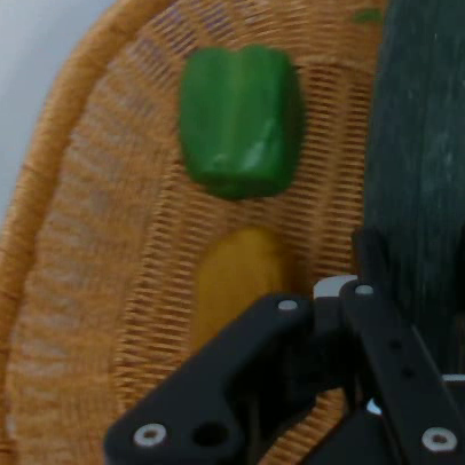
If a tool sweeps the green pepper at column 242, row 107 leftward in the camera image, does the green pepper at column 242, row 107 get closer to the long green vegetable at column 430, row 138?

no

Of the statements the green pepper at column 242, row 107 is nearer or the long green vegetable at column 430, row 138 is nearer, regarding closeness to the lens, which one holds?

the long green vegetable is nearer

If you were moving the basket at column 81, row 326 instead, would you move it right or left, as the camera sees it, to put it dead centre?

right

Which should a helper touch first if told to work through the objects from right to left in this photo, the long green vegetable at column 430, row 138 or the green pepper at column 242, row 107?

the long green vegetable

